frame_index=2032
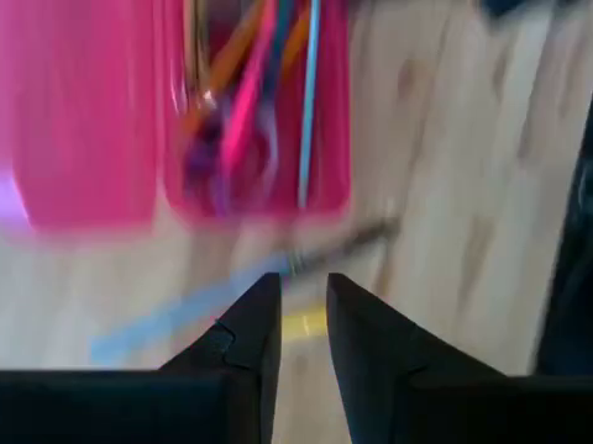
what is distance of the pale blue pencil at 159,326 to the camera 0.294 meters.
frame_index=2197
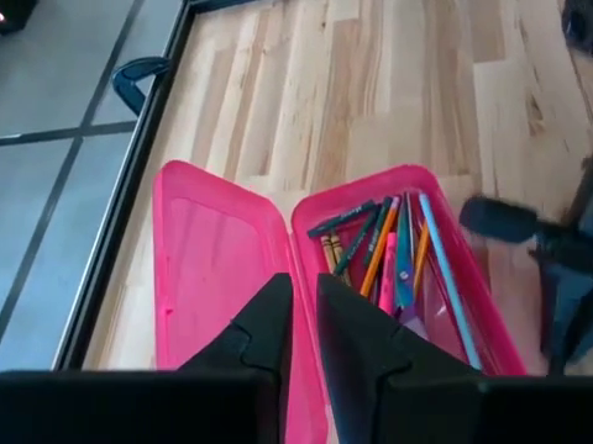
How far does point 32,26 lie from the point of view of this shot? 3.041 meters.
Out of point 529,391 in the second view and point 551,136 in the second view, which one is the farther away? Point 551,136 in the second view.
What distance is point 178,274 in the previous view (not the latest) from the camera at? 0.301 meters.
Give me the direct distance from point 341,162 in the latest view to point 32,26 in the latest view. 3.676 meters.
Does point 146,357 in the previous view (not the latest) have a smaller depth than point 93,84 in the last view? Yes.
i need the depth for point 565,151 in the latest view 0.390 meters.
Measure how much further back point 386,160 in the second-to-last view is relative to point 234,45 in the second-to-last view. 0.070 meters.
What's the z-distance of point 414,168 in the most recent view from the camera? 0.415 meters.
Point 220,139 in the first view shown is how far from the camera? 0.307 meters.
